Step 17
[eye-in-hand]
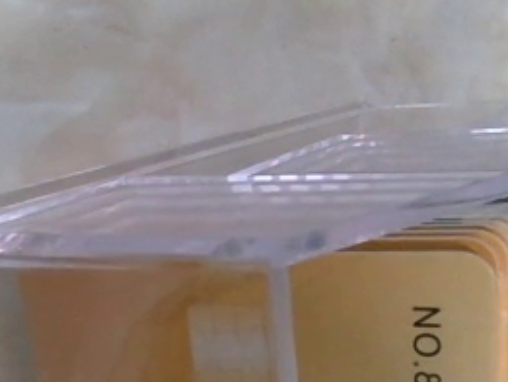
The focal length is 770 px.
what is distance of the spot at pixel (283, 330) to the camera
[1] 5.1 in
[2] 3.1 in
[2]
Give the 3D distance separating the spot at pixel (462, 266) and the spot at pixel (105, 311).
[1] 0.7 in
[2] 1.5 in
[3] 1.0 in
[2]
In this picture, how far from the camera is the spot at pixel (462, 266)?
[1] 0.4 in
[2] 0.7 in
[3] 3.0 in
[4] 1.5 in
[3]
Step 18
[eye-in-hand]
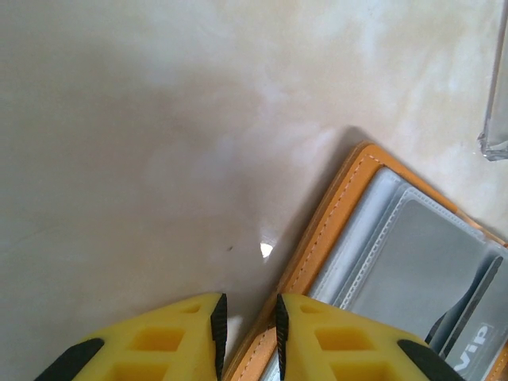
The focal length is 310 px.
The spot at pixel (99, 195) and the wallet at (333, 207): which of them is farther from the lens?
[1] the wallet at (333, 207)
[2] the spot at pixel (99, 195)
[1]
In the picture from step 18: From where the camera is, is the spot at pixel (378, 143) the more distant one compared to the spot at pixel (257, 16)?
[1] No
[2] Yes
[2]
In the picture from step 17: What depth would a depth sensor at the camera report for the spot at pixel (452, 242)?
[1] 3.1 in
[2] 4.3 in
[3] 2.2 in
[1]
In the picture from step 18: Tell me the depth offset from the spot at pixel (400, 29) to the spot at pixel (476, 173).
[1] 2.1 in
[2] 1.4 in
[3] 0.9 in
[2]
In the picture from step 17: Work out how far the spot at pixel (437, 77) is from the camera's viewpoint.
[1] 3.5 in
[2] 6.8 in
[2]
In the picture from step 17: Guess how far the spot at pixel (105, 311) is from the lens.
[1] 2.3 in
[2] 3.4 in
[2]
